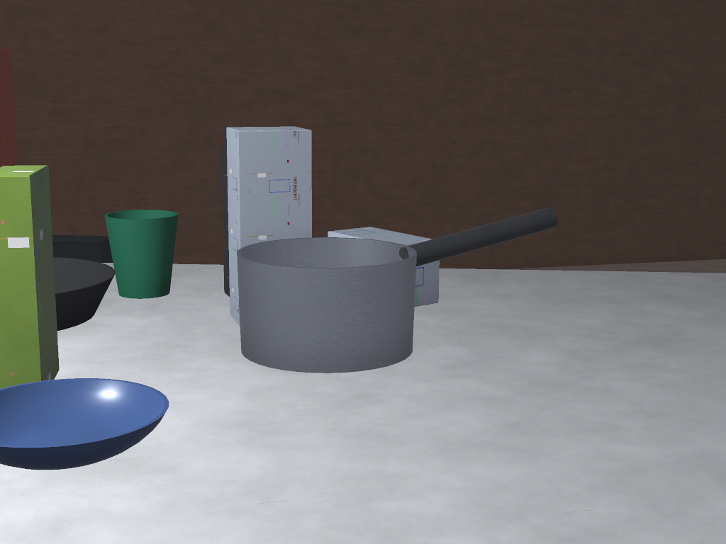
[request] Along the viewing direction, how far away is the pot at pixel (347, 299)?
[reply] about 89.4 centimetres
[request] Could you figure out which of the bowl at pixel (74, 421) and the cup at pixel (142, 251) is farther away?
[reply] the cup
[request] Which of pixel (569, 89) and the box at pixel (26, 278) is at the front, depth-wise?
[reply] the box at pixel (26, 278)
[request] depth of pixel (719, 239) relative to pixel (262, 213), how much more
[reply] about 410.5 centimetres
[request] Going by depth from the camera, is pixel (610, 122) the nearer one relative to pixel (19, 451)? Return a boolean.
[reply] false
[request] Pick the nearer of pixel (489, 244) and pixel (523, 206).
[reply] pixel (489, 244)
